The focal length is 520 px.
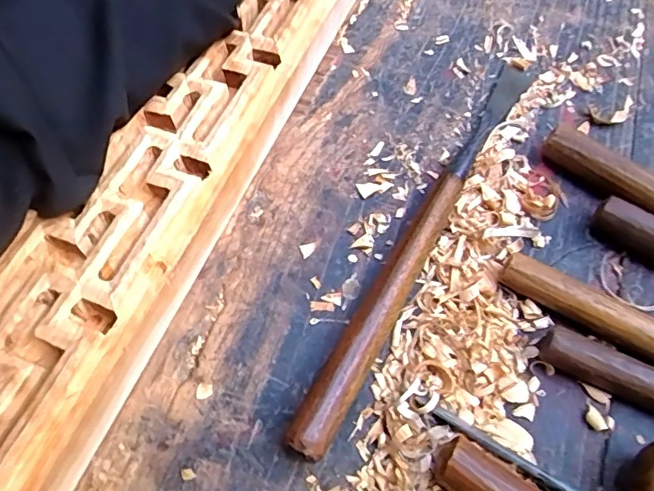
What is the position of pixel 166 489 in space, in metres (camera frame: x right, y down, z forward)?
(-0.063, 0.096, 0.203)

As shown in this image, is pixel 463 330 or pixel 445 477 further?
pixel 463 330

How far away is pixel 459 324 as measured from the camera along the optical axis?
0.765 ft

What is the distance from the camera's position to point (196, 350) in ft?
0.765

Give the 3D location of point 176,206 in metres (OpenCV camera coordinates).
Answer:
(-0.068, -0.018, 0.234)

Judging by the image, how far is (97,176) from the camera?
0.243m

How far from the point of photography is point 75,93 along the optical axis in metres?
0.224

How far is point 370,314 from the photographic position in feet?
0.723

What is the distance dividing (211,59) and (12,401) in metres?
0.195

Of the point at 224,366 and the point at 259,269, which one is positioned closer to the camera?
the point at 224,366

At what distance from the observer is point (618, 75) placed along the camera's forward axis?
1.045 feet

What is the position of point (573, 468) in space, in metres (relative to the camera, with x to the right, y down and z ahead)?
(0.099, 0.089, 0.206)

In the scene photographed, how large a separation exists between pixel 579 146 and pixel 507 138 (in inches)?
1.53

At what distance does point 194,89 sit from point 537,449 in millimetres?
236

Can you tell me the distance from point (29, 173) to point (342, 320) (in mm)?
148

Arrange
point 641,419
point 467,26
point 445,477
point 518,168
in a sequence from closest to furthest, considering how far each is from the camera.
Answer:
point 445,477 < point 641,419 < point 518,168 < point 467,26

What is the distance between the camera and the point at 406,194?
273mm

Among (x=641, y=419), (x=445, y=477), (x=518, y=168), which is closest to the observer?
(x=445, y=477)

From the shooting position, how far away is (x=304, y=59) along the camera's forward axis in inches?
11.57

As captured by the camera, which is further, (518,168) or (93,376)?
(518,168)

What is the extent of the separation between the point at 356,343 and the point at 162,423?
0.288 feet

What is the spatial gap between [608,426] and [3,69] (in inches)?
11.02

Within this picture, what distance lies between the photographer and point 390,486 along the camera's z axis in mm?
201
